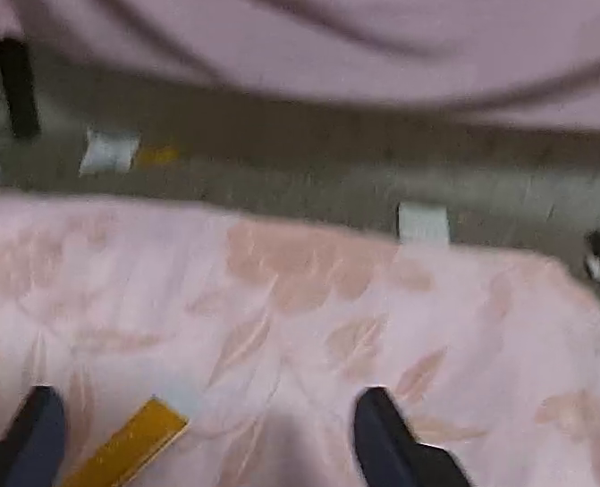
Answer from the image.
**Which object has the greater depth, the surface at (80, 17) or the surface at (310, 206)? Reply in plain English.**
Ranking the surface at (80, 17) and the surface at (310, 206) by depth, the farther comes out as the surface at (310, 206).

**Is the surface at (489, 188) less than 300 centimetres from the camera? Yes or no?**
Yes.

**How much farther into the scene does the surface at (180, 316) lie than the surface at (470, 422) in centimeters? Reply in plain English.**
Compared with the surface at (470, 422), the surface at (180, 316) is farther from the lens by 2.8 centimetres.

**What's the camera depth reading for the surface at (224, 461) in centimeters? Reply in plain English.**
The depth at the surface at (224, 461) is 15.2 centimetres.

